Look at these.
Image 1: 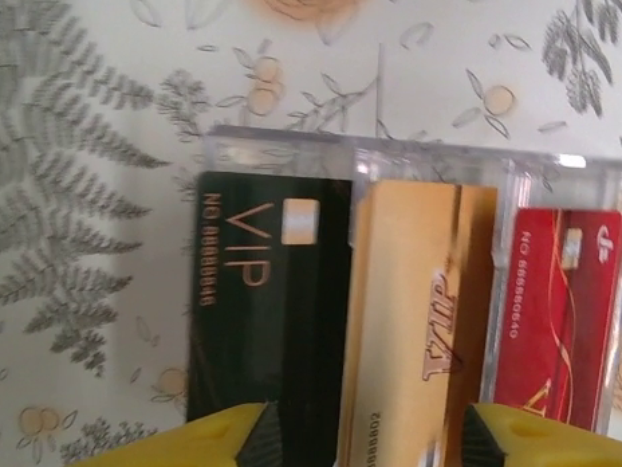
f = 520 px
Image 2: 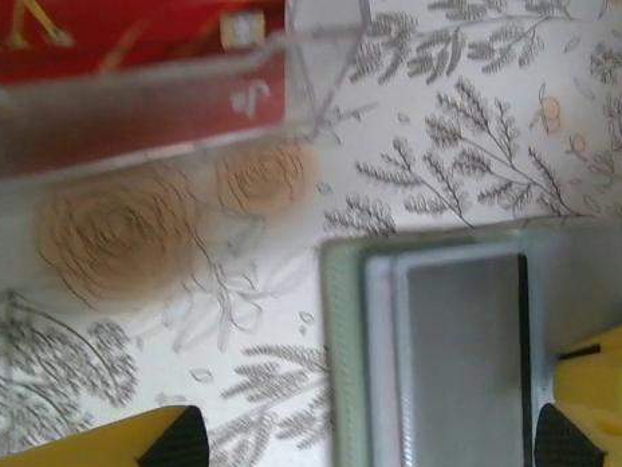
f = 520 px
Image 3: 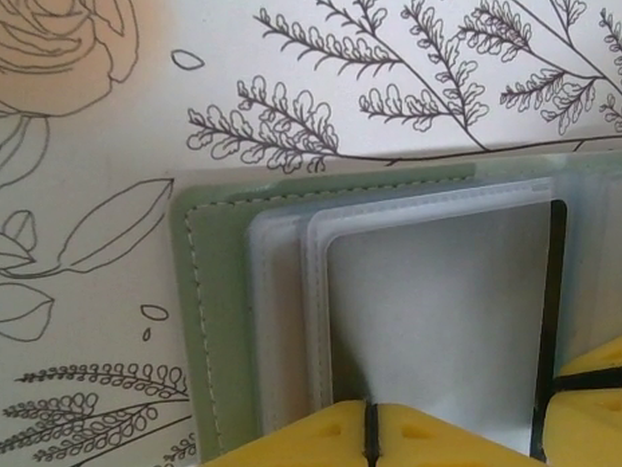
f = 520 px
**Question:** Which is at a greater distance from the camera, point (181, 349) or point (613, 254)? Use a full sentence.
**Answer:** Comparing how far point (181, 349) and point (613, 254) are from the camera, the farther is point (613, 254).

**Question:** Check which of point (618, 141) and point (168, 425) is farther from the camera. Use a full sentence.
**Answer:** When point (618, 141) and point (168, 425) are compared by camera distance, the farther is point (618, 141).

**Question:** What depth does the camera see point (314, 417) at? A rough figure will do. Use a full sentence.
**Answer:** The camera is separated from point (314, 417) by 0.08m.

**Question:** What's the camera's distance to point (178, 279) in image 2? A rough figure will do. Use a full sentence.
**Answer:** The distance from the camera to point (178, 279) in image 2 is 0.15m.

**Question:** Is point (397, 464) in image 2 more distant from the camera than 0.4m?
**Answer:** No.

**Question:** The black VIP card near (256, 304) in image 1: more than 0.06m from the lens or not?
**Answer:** Yes.

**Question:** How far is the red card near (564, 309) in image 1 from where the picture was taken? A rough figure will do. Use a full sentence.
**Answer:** The depth of the red card near (564, 309) in image 1 is 0.14m.

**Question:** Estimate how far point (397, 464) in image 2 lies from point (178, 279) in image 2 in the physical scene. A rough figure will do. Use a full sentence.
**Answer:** The segment joining point (178, 279) in image 2 and point (397, 464) in image 2 has a length of 0.09m.

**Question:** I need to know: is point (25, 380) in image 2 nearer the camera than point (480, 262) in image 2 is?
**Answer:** Yes.

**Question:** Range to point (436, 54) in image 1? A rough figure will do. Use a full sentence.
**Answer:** From the lens, point (436, 54) in image 1 is about 0.16m away.

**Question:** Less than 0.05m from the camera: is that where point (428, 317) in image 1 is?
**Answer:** No.

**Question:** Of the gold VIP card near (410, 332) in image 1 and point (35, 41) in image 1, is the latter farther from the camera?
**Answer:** Yes.

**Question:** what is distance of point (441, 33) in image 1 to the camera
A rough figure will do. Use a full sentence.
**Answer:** The z-distance from the camera to point (441, 33) in image 1 is 0.16m.

